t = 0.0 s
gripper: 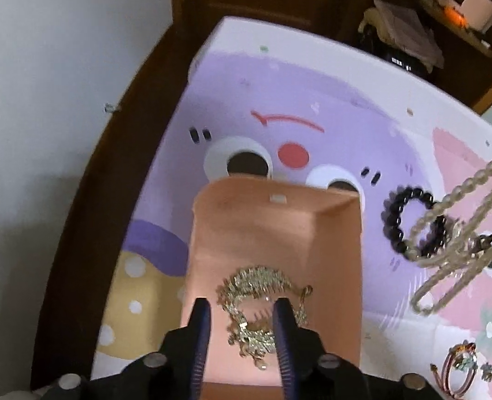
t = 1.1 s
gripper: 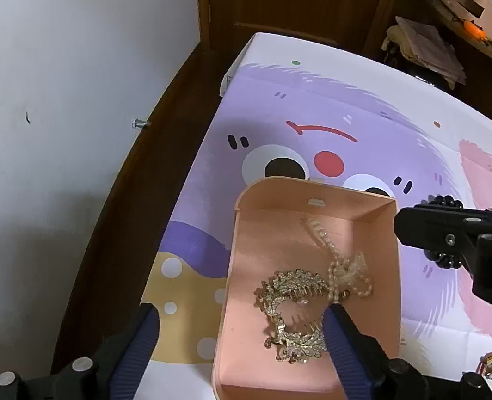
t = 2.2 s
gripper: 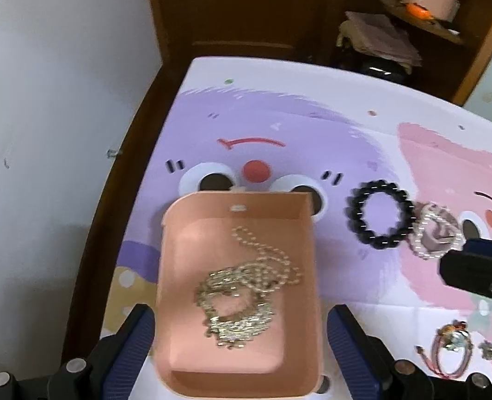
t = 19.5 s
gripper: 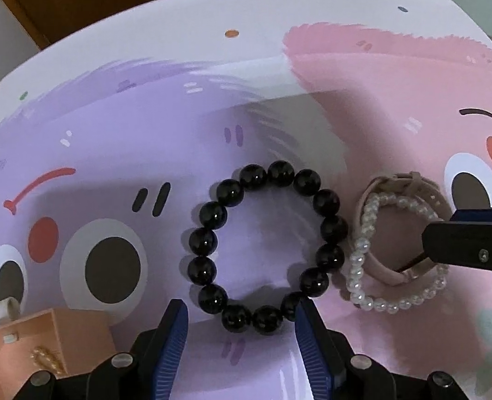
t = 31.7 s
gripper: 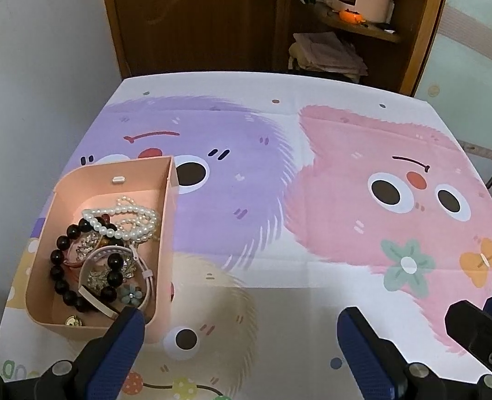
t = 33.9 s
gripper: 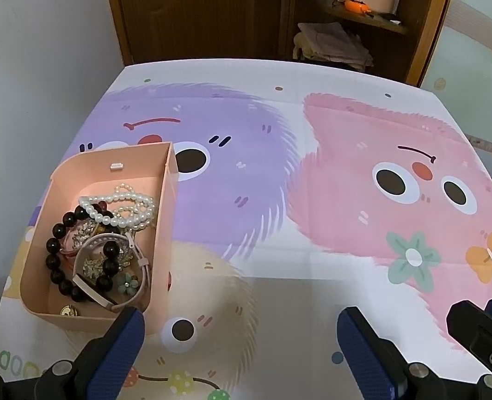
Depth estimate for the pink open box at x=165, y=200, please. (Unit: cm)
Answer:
24
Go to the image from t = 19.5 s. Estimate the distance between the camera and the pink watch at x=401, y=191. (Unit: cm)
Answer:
15
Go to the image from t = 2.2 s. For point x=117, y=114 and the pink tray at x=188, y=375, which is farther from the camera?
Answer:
point x=117, y=114
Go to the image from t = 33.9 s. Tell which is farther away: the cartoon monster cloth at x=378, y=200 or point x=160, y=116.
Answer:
point x=160, y=116
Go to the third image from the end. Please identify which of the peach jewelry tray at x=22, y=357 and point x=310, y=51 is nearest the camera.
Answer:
peach jewelry tray at x=22, y=357
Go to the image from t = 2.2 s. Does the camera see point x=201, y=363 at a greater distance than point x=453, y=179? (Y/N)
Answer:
N
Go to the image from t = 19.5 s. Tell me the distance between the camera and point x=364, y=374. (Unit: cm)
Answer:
6
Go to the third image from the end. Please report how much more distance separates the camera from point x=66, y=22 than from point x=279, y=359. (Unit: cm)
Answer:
78
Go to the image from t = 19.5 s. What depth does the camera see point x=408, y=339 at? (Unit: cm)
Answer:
13
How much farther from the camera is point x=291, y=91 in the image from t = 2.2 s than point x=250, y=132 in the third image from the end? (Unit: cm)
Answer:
24
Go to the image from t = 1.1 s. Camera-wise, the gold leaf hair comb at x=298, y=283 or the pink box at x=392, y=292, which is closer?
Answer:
pink box
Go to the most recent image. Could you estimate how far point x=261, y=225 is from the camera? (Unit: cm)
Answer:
27
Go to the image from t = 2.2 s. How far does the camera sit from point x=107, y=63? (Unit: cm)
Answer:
89
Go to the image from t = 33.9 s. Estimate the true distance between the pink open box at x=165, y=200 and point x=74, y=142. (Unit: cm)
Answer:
22
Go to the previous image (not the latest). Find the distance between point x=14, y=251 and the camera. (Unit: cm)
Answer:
66
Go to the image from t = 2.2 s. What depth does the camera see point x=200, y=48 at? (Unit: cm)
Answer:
138
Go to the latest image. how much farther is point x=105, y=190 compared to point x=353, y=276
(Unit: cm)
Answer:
5
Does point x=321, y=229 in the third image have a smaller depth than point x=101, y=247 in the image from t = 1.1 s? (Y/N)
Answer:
Y
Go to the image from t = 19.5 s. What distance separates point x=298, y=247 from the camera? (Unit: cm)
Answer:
15
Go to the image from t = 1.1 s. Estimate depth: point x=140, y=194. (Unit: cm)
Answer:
96
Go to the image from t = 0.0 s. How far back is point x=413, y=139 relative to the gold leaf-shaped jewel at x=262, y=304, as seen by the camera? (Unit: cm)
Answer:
12
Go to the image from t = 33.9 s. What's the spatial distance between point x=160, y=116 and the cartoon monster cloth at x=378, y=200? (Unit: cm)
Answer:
30
